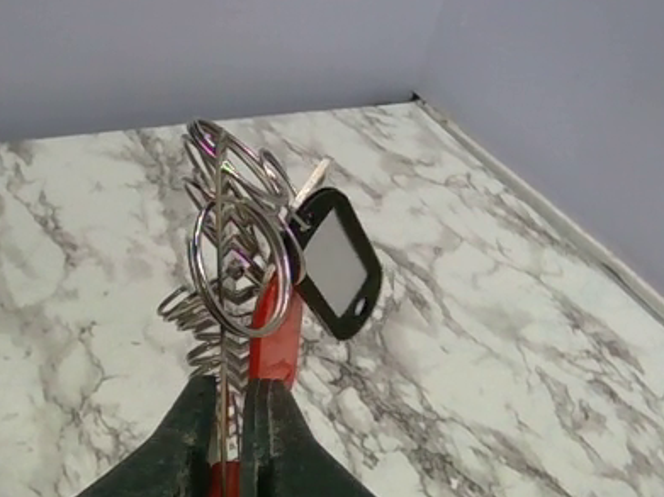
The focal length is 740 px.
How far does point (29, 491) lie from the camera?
16.11 inches

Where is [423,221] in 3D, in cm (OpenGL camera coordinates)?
(8.7, 2.5, -72.9)

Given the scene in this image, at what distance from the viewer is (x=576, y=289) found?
70.3 cm

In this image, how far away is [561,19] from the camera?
0.778 meters

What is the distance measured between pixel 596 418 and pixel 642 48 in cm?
35.0

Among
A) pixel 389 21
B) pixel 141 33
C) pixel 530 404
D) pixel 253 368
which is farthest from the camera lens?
pixel 389 21

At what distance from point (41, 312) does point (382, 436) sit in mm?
260

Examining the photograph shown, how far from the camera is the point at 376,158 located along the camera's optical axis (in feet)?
2.625

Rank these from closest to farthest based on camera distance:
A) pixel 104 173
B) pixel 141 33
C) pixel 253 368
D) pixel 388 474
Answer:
1. pixel 253 368
2. pixel 388 474
3. pixel 104 173
4. pixel 141 33

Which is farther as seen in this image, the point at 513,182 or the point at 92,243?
the point at 513,182

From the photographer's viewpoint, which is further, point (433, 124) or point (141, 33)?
point (433, 124)

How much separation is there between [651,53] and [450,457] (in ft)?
1.407

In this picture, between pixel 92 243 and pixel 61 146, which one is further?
pixel 61 146

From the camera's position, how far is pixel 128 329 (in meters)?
0.526

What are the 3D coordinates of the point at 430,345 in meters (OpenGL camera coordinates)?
(0.078, -0.078, -0.594)

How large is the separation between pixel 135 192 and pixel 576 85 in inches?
17.90

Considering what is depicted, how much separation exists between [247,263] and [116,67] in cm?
65.2

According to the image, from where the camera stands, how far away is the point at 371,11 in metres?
0.864

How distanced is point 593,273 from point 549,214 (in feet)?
0.304

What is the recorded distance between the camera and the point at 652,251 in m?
0.735

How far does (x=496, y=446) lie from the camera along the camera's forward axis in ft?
1.732

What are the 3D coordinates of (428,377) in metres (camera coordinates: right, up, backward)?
(0.073, -0.099, -0.566)

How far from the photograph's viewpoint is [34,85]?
70.0 centimetres
